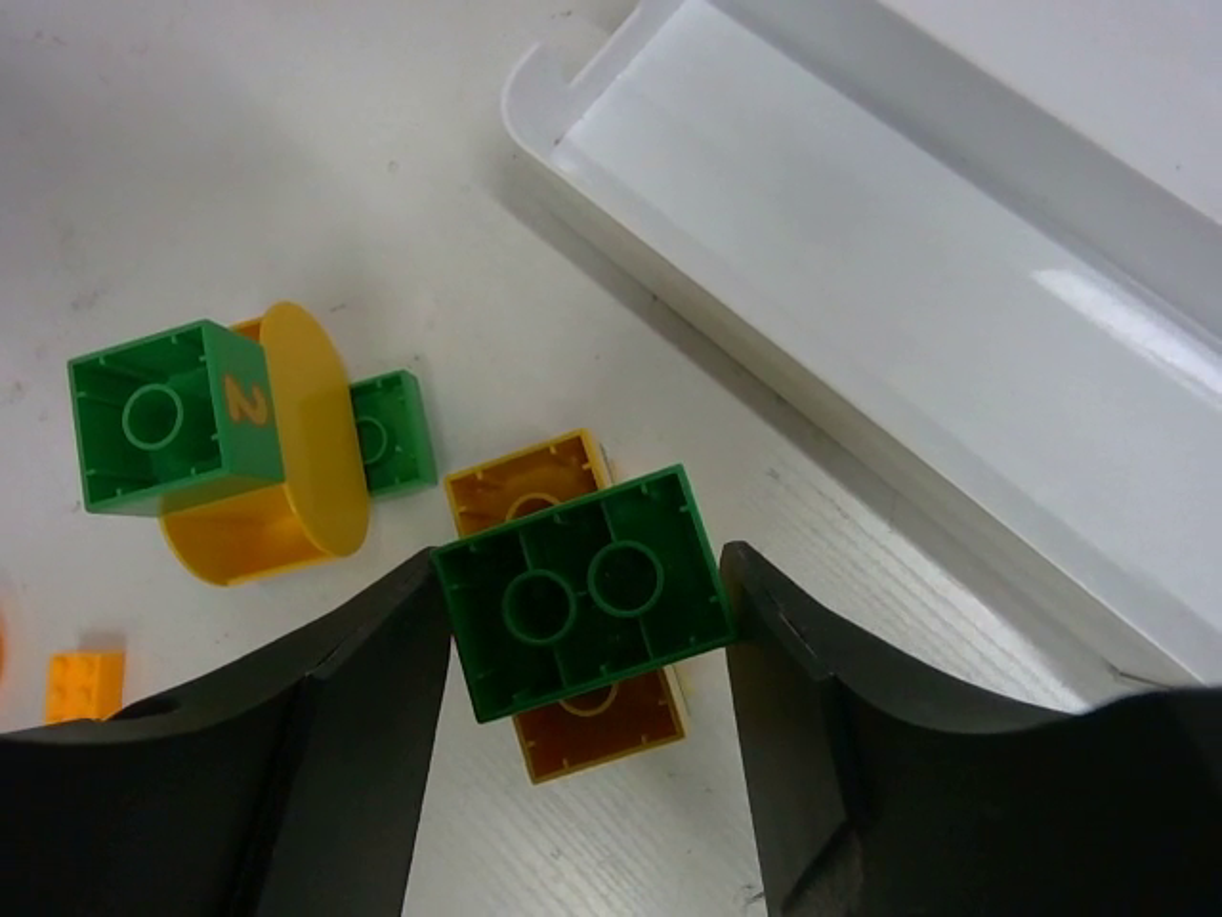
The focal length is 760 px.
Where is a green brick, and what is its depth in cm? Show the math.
Pixel: (587, 593)
Opposite edges: (456, 636), (712, 553)
Size in the image = √((712 − 456)² + (636 − 553)²) = 269 px
Physical size ≈ 4.6 cm
Distance from the camera = focal length × physical size ÷ size in the image = 760 × 4.6 ÷ 269 = 13.0 cm
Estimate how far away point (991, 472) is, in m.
0.18
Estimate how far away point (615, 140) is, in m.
0.21
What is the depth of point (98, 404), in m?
0.15
